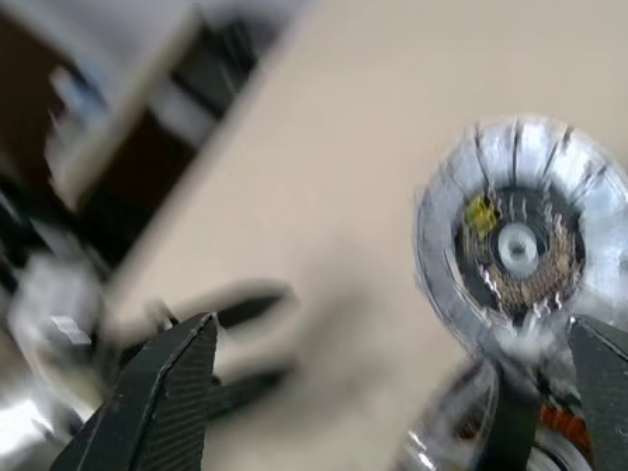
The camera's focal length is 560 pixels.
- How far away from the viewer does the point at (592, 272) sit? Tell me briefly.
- Estimated at 18.6 cm.
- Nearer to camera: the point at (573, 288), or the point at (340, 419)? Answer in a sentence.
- The nearer one is the point at (573, 288).
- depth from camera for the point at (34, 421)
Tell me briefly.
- Approximately 30.6 cm.
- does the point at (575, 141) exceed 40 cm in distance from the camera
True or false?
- false
